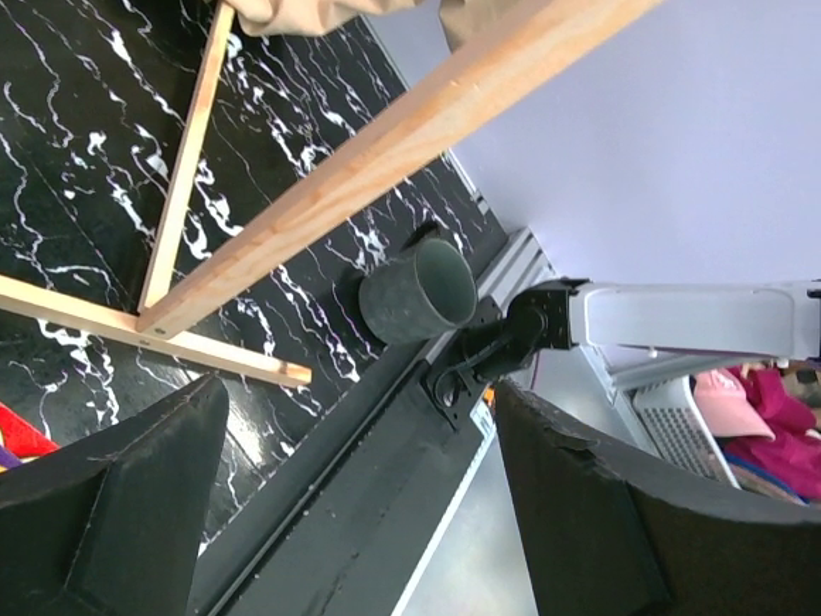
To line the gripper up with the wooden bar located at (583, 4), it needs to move 6.2 centimeters right.
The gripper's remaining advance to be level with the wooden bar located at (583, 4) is 8.5 centimeters.
